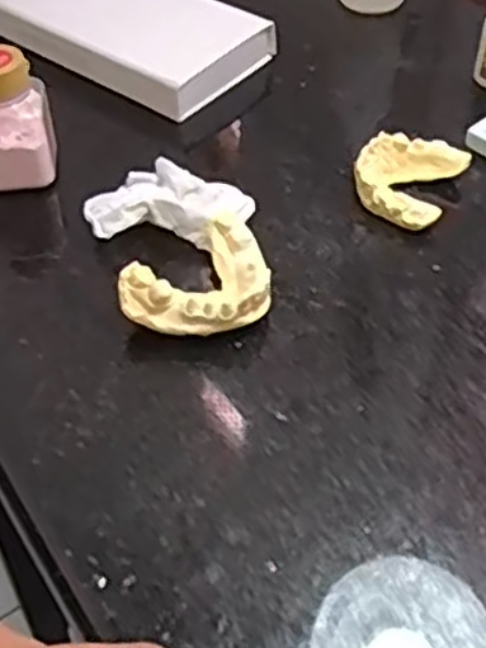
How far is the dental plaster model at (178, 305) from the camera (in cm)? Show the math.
Endpoints: (123, 316), (256, 239)
Actual size ≈ 7.0 cm
Size in the image = √((256 - 123)² + (316 - 239)²) = 154 px
Focal length ≈ 860 px
Depth = focal length × actual size / size in the image = 860 × 7.0 / 154 = 39.1 cm
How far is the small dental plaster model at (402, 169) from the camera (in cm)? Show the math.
Endpoints: (353, 168), (441, 212)
Actual size ≈ 5.1 cm
Size in the image = √((441 - 353)² + (212 - 168)²) = 98 px
Depth = focal length × actual size / size in the image = 860 × 5.1 / 98 = 44.8 cm
